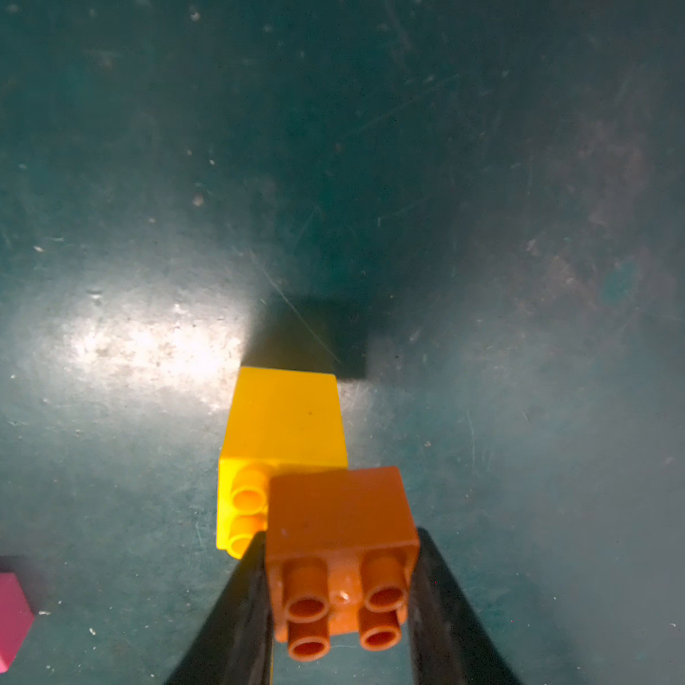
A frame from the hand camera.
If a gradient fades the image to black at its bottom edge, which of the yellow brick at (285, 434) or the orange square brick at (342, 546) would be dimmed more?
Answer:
the orange square brick
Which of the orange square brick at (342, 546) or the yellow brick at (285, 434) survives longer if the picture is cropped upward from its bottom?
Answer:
the yellow brick
